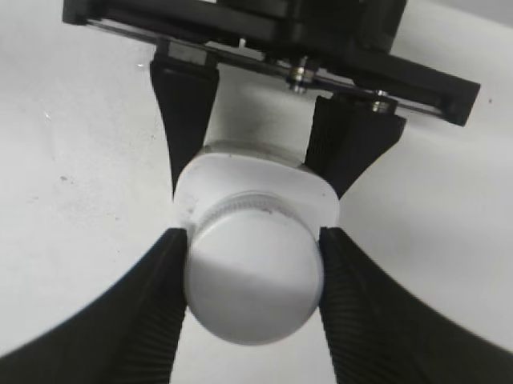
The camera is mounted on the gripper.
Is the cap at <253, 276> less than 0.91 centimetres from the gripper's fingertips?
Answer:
no
